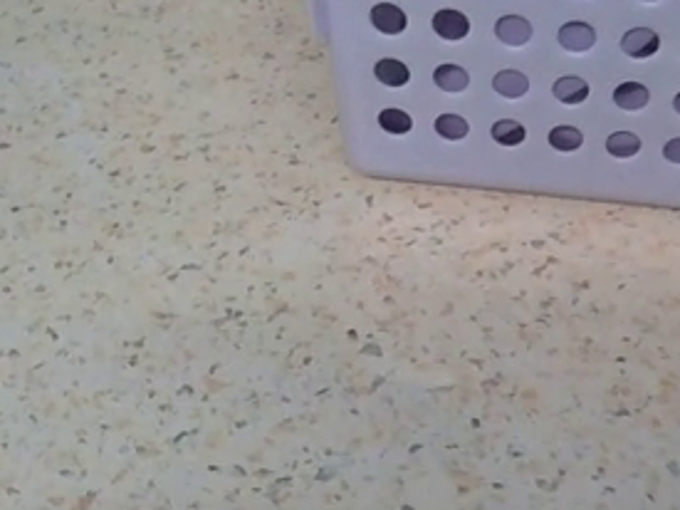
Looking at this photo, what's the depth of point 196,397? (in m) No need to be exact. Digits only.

0.22

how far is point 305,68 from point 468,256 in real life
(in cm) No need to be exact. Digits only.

10

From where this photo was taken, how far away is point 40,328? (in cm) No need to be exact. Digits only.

24

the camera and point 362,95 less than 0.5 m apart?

yep

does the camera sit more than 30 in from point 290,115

nope

